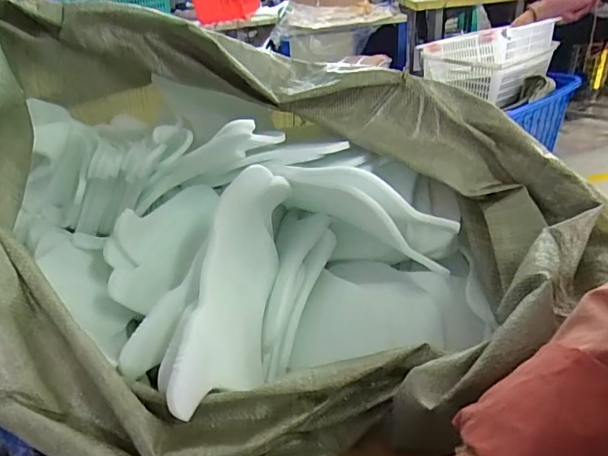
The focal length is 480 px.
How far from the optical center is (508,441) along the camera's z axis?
0.915ft

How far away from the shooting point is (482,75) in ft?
6.282

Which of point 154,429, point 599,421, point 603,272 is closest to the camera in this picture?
point 599,421

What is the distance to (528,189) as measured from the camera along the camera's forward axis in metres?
0.517

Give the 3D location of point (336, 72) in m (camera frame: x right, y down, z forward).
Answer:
(0.040, -0.197, 0.600)

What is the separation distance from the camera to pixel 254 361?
0.471 m

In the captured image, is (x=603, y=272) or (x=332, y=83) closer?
(x=603, y=272)

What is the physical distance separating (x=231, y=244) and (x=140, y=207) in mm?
173

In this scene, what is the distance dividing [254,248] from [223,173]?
0.350 ft

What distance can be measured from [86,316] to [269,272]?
0.195 metres

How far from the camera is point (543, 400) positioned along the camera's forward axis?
0.288 metres

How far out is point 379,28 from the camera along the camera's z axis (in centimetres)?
235.0

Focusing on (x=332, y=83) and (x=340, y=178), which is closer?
(x=340, y=178)

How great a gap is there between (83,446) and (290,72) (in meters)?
0.479

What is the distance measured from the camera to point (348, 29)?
7.320 feet

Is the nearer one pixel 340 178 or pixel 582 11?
pixel 340 178

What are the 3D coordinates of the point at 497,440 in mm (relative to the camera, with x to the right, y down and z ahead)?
(111, 122, 283)

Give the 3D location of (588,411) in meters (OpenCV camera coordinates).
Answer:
(0.160, 0.103, 0.279)

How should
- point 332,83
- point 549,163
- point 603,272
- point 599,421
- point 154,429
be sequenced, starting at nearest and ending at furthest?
point 599,421, point 154,429, point 603,272, point 549,163, point 332,83

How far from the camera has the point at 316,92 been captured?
1.915 feet

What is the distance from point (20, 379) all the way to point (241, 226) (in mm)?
236

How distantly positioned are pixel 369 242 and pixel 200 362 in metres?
0.259

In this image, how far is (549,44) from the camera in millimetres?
2070
